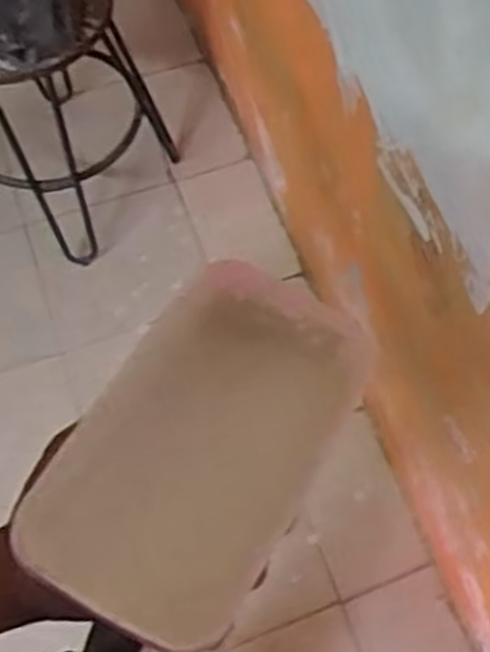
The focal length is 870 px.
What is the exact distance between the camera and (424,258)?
898 millimetres

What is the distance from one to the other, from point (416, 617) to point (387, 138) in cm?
80.3

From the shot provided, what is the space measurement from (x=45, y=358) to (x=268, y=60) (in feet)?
2.141

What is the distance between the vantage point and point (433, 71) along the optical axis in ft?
2.317

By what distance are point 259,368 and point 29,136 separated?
138.5 centimetres

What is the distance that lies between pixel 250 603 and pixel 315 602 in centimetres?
10.4

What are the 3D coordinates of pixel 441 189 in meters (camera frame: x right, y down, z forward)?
(0.180, -0.125, 0.779)

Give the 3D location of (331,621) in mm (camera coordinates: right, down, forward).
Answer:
(136, 458, 1337)

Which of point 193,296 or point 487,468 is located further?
point 487,468

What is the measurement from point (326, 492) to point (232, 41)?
0.775 meters

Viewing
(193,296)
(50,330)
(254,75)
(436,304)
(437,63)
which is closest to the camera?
(193,296)

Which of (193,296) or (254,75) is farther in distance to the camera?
(254,75)

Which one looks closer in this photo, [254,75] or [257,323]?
[257,323]

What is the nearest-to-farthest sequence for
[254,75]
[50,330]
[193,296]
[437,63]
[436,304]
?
[193,296]
[437,63]
[436,304]
[254,75]
[50,330]

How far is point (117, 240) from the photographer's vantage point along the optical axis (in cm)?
167.4

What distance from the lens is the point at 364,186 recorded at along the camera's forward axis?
107.8 centimetres

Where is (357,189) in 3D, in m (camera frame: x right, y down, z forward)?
(0.144, -0.173, 1.095)

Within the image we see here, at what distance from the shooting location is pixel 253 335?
1.614ft

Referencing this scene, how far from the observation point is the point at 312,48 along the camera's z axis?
4.290ft

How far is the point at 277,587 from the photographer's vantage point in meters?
1.370

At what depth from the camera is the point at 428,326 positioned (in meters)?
0.960

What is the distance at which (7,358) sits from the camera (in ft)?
5.331

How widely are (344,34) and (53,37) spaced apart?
541 millimetres
